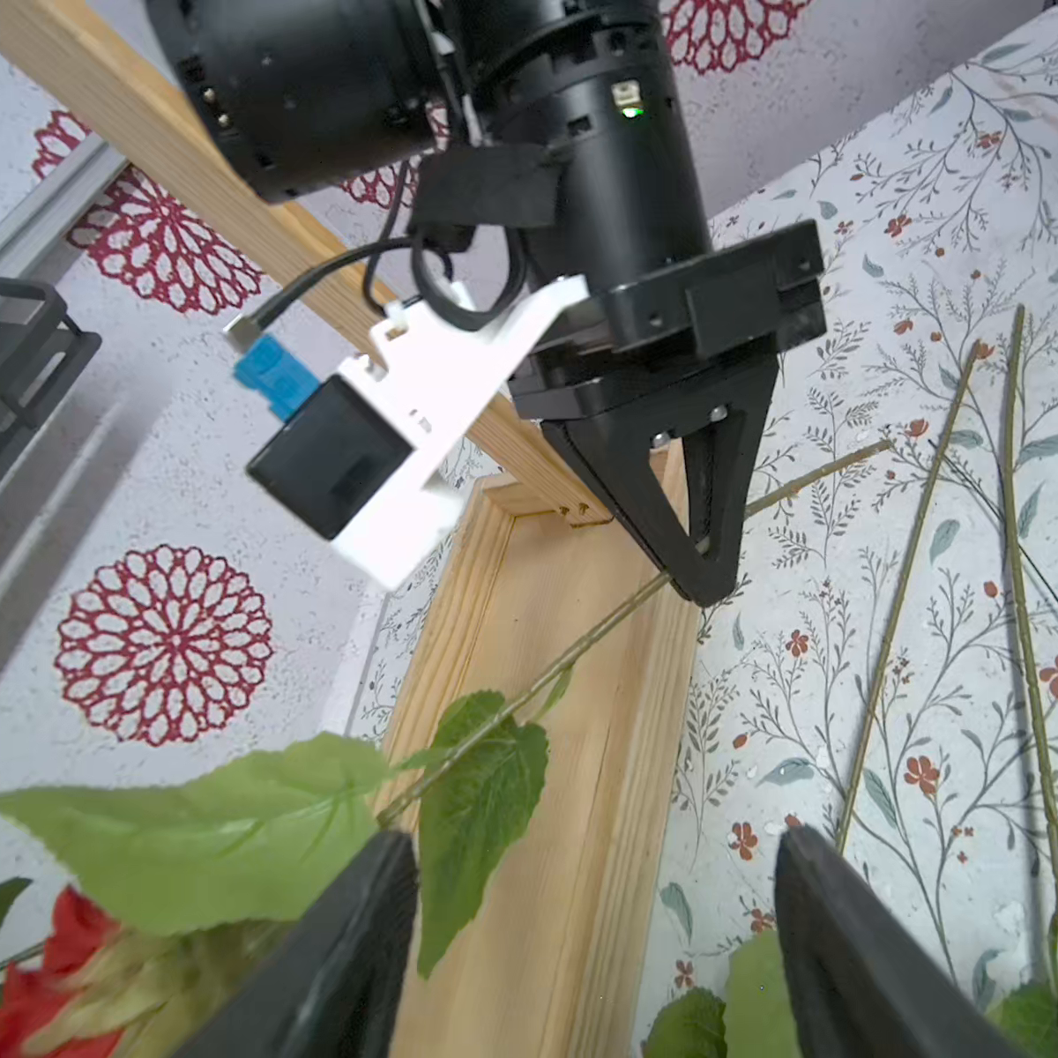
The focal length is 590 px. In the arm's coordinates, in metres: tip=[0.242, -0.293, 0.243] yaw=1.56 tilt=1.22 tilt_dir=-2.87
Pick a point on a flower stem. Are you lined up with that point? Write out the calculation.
Flower stem: at (958, 398)
Going straight down, the gripper lands at: (962, 949)
Error right in the image ≈ 0.084 m
Error up in the image ≈ 0.255 m
Image right, in the arm's axes = (cos(yaw), sin(yaw)) = (cos(1.56), sin(1.56)) = (0.011, 1.000)
Image up, in the arm's axes = (-sin(yaw), cos(yaw)) = (-1.000, 0.011)
Move = error right × image right + error up × image up = 0.084 × (0.011, 1.000) + 0.255 × (-1.000, 0.011) = (-0.254, 0.087) m
Goal = tip + move = (0.242, -0.293) + (-0.254, 0.087) = (-0.012, -0.206) m
Distance to move = √((-0.254)² + 0.087²) = 0.268 m
Lined up (within 0.02 m)? 0.268 ≥ 0.02, so no
